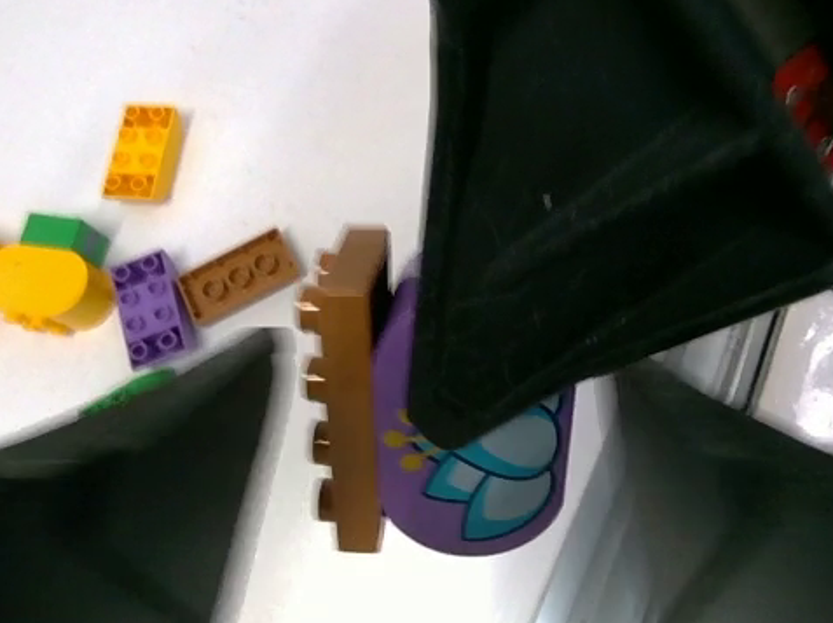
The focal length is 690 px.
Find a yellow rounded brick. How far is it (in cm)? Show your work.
Position in the image: (46, 290)
Endpoints: (39, 328), (50, 249)
Apparent size = sqrt((50 - 39)^2 + (328 - 249)^2) = 80 px
True size ≈ 4.4 cm
Depth = focal length * true size / apparent size = 690 * 4.4 / 80 = 38.0 cm
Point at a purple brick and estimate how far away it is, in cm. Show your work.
Position in the image: (159, 334)
Endpoints: (122, 318), (180, 299)
Apparent size = sqrt((180 - 122)^2 + (318 - 299)^2) = 61 px
True size ≈ 3.3 cm
Depth = focal length * true size / apparent size = 690 * 3.3 / 61 = 37.3 cm
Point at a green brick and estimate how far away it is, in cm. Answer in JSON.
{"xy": [61, 232], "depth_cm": 37.8}
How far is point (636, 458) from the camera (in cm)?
12.4
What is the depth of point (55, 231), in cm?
37.9
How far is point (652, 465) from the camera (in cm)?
11.3
